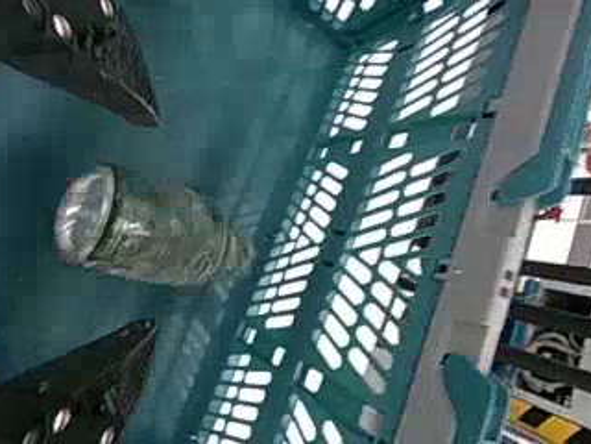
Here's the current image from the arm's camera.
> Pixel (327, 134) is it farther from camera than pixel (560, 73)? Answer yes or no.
yes
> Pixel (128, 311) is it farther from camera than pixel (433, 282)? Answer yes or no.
yes
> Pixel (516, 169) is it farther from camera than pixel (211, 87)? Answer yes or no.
no
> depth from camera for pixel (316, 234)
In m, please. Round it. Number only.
0.31
